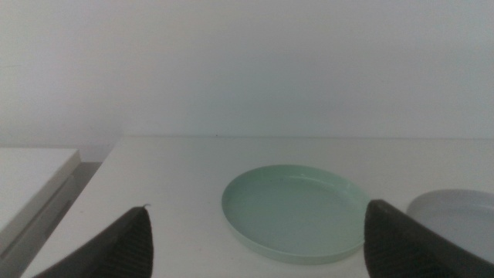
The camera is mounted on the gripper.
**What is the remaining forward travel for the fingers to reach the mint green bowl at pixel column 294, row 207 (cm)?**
28.7 cm

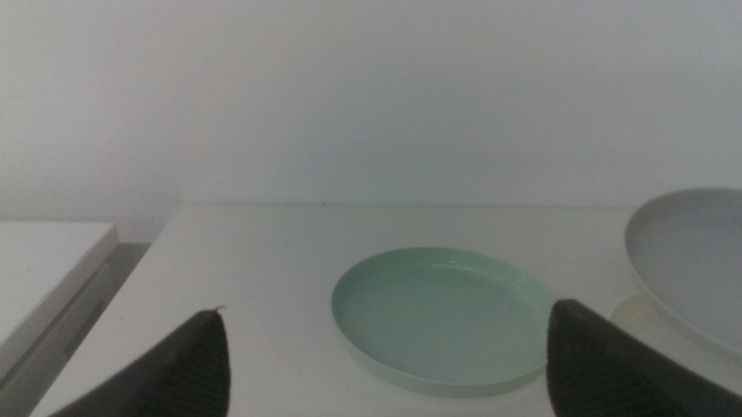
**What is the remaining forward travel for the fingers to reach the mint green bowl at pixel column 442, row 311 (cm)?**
28.6 cm

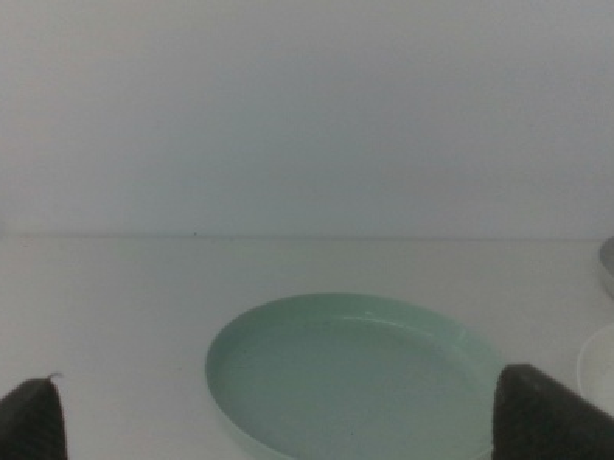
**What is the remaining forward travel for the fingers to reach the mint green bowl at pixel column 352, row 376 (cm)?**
28.8 cm

